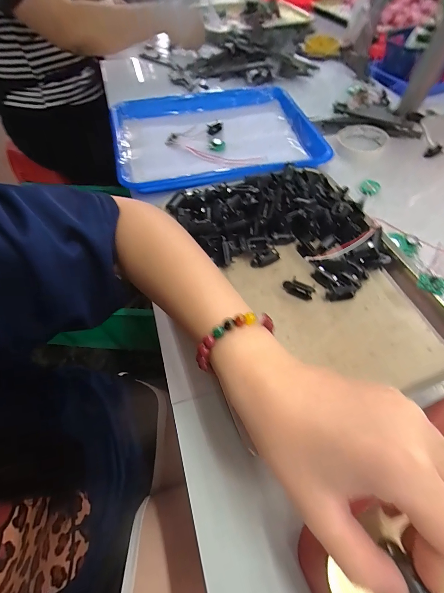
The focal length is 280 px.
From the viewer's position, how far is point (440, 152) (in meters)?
0.48

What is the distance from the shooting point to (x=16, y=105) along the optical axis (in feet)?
2.36

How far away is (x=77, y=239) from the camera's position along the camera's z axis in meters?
0.22

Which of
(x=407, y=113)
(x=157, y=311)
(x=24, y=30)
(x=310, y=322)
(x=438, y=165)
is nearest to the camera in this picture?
(x=157, y=311)

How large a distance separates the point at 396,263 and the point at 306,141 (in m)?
0.27

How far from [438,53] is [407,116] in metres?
0.09

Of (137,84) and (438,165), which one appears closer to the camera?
(438,165)

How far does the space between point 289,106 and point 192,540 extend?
706 millimetres

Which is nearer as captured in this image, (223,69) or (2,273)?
(2,273)

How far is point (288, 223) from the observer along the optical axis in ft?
1.18

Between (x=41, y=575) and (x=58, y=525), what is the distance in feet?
0.12

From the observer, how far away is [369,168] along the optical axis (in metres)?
0.44

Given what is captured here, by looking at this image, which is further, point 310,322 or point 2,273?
point 310,322

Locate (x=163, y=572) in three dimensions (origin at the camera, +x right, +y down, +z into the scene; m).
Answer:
(-0.075, 0.353, 0.363)

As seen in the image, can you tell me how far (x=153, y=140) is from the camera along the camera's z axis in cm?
47.0

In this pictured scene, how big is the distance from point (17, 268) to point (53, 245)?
0.03 m

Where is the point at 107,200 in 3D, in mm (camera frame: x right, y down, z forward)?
(-100, -84, 248)

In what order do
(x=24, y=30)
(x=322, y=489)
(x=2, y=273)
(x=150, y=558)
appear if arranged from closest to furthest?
1. (x=322, y=489)
2. (x=2, y=273)
3. (x=150, y=558)
4. (x=24, y=30)

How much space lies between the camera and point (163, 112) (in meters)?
0.50

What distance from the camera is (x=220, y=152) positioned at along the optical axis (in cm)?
45.5

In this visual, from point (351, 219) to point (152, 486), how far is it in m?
0.46

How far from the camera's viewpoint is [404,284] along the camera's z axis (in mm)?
337

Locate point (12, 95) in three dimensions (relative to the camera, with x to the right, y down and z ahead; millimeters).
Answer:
(-507, -488, 686)
